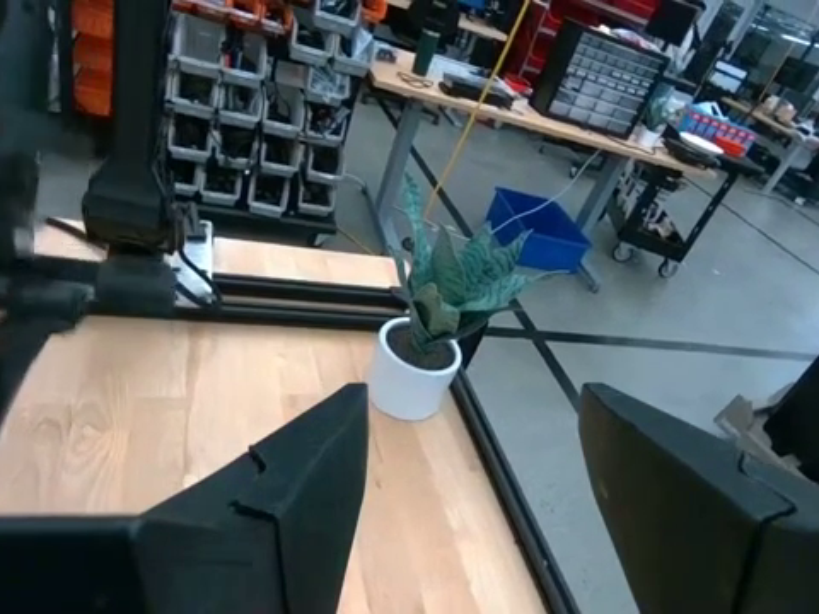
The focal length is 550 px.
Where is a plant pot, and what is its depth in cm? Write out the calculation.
Position in the image: (406, 389)
Edges: (374, 354), (446, 389)
Apparent span = sqrt((446 - 374)^2 + (389 - 354)^2) = 80 px
Actual span: about 8.7 cm
Depth = focal length * actual span / apparent span = 550 * 8.7 / 80 = 59.8 cm
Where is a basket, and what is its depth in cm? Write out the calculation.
Position in the image: (555, 248)
Edges: (486, 216), (588, 250)
Apparent span = sqrt((588 - 486)^2 + (250 - 216)^2) = 108 px
Actual span: about 59.5 cm
Depth = focal length * actual span / apparent span = 550 * 59.5 / 108 = 303.0 cm
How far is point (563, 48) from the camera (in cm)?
236.3
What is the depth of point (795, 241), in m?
4.994
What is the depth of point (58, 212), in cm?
204.5
